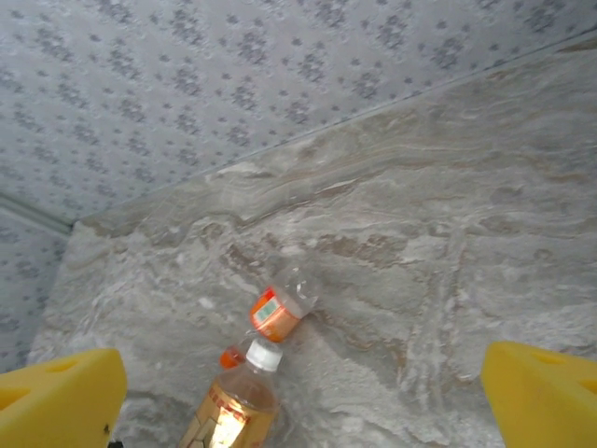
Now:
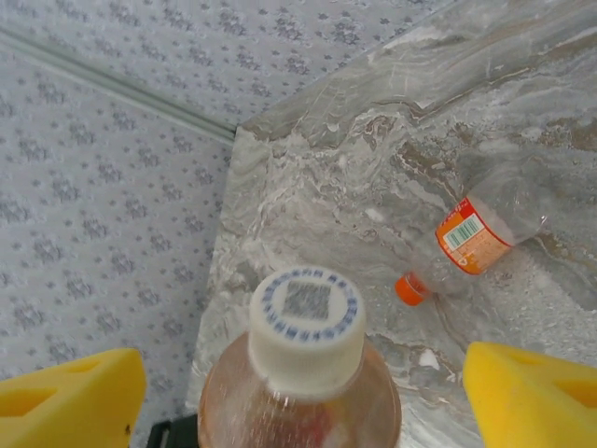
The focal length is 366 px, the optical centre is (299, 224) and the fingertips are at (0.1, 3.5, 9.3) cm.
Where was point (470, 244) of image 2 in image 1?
[271, 318]
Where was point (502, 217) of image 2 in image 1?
[290, 298]
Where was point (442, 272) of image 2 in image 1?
[254, 343]
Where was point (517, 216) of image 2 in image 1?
[299, 296]
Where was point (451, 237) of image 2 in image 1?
[259, 315]
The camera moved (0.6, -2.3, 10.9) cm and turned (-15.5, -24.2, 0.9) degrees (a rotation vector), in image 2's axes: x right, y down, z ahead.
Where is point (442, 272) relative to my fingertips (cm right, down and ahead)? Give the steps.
Match in image 1: (254, 343)
Lens distortion: small
With the camera's turn undone = (254, 343) rotated by (15.5, 24.2, -0.9) degrees = (413, 241)
Parallax in y = 241 − 272 = -31 px
Pixels from centre = 241 − 224 = 17 px
Depth = (focal length × move down − pixels from centre × move ahead) / parallax = (366 × (-2.3) − 17 × 10.9) / (-31) = (-841.8 − 185.3) / (-31) = -1027.1 / (-31) = 33.1 cm
Right of the camera = (x − centre x) × depth / focal length = (442 − 299) × 33.1 / 366 = 12.9 cm
Down from the camera = (y − centre y) × depth / focal length = (272 − 224) × 33.1 / 366 = 4.3 cm
Offset = (right, down, depth) − fingertips = (12.9, 4.3, 33.1) − (0.1, 3.5, 9.3) = (12.8, 0.8, 23.8) cm
Between the fingers? no
